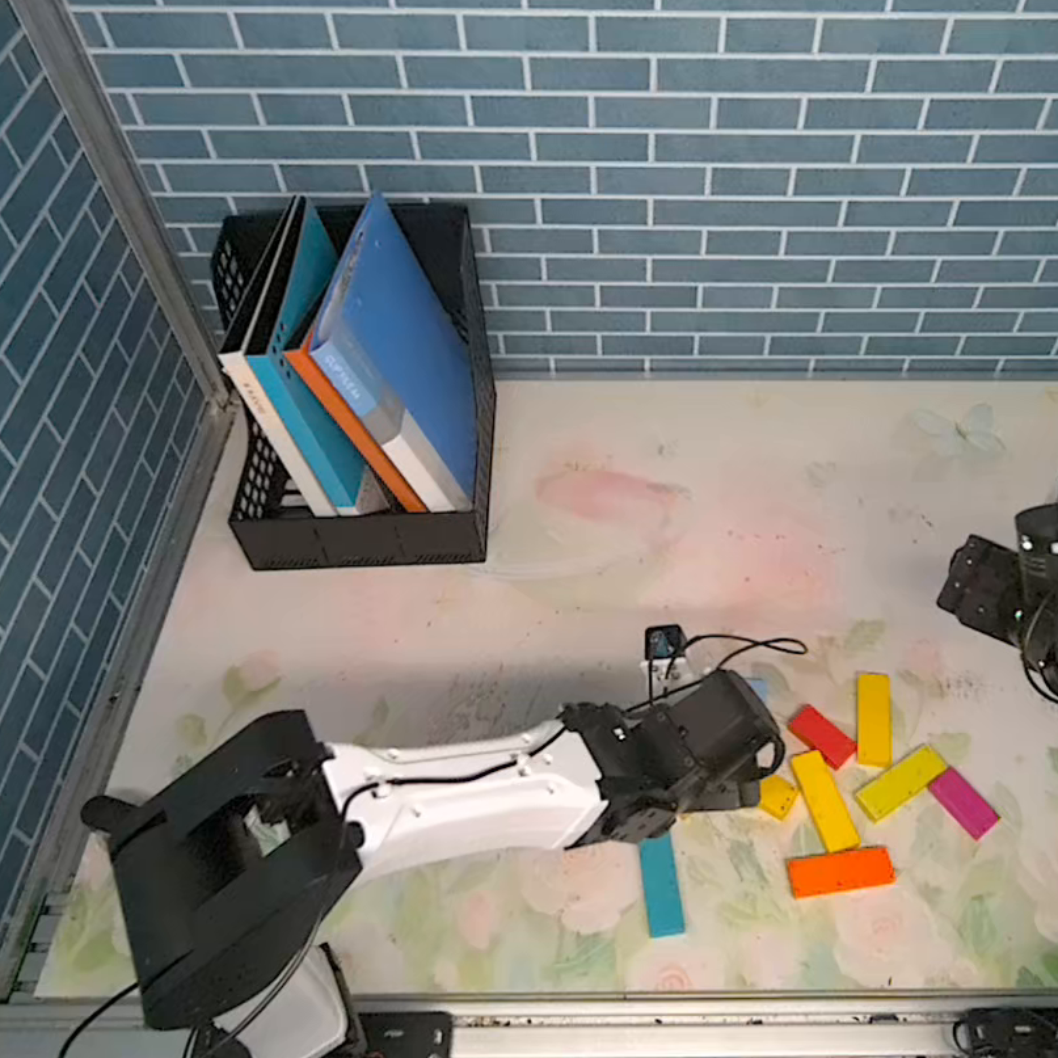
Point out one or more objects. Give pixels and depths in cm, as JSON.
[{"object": "orange spine book", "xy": [376, 463], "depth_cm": 94.4}, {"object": "teal book", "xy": [311, 433], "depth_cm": 89.3}, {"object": "black mesh book basket", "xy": [279, 522], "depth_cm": 110.4}, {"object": "orange block", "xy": [821, 876], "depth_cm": 85.1}, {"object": "white black book", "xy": [296, 468], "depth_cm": 93.3}]
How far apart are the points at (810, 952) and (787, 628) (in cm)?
31.3
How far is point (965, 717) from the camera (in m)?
0.957
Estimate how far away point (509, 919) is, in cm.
82.9
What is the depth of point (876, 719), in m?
0.935
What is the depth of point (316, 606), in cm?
104.0
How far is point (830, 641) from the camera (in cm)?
100.0
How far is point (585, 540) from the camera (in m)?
1.089
